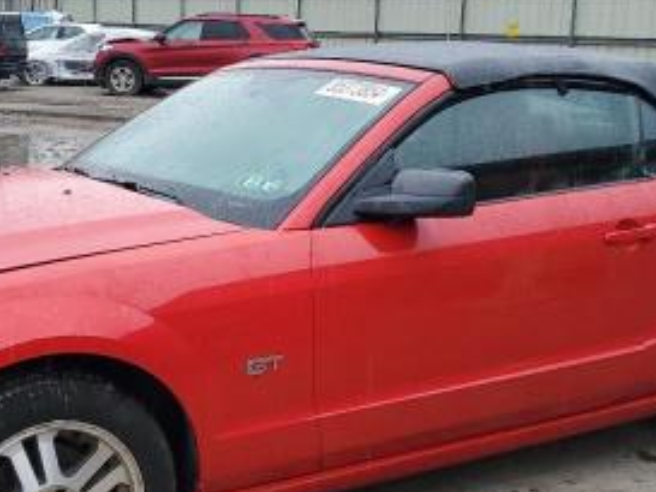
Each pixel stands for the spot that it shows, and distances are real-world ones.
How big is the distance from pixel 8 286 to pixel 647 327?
233cm

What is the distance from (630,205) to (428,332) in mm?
976

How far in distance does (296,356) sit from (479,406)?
0.77m

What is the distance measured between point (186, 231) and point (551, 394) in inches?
57.1

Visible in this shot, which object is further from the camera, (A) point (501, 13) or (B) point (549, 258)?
(A) point (501, 13)

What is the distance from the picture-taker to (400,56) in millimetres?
4232

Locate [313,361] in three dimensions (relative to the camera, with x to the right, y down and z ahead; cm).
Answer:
(-4, 34, 347)

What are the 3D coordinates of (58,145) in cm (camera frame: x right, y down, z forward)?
(-359, -134, 1595)

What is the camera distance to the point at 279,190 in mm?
3652

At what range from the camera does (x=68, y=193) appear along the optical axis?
3832mm

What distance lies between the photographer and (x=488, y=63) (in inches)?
161

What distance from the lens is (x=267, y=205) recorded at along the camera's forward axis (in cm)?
360

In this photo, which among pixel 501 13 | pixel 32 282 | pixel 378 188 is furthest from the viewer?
pixel 501 13

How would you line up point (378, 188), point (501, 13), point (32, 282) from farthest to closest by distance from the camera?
point (501, 13)
point (378, 188)
point (32, 282)

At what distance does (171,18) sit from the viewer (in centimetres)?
3859

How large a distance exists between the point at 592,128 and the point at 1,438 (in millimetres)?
2375

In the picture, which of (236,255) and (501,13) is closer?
(236,255)

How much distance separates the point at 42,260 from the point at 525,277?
5.23 ft

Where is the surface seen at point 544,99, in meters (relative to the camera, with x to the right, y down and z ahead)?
(0.73, -0.49, 4.21)

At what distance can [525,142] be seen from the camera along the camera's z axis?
4.11m

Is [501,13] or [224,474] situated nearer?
[224,474]

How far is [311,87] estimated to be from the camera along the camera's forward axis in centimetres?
417

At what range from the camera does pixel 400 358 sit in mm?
3662
